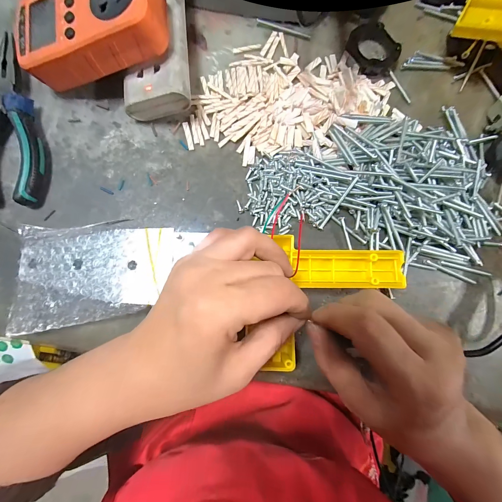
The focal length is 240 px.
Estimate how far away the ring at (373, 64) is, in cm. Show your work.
Edges: (357, 26), (389, 72)
Physical span ≈ 6.2 cm
Apparent span = √((389 − 357)² + (72 − 26)²) = 56 px
Depth = focal length × physical span ÷ apparent span = 240 × 6.2 ÷ 56 = 26.6 cm
